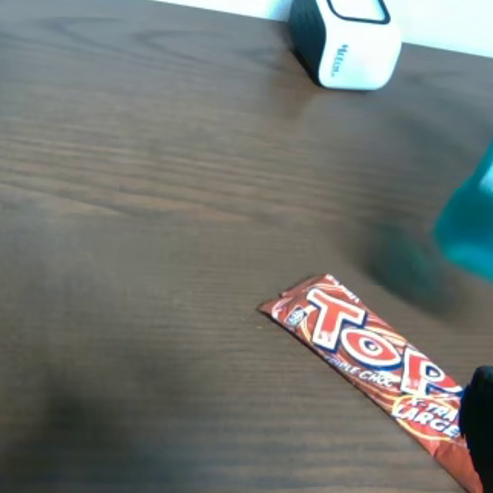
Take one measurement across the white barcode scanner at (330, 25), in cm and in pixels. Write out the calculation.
Physical size ≈ 11.5 cm
Endpoints: (289, 25), (396, 25)
Size in pixels = 396 − 289 = 107 px
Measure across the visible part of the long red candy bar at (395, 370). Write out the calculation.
Physical size ≈ 3.6 cm
Endpoints: (371, 398), (414, 349)
Size in pixels = √((414 − 371)² + (398 − 349)²) = 65 px
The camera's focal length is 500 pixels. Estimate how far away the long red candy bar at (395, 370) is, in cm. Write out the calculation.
Depth = focal length × physical size ÷ size in pixels = 500 × 3.6 ÷ 65 = 27.7 cm
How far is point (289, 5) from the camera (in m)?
0.59
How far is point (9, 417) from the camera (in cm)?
21.8
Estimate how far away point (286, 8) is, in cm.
59.7
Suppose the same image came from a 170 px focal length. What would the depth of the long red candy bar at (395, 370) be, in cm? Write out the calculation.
Depth = focal length × physical size ÷ size in pixels = 170 × 3.6 ÷ 65 = 9.4 cm
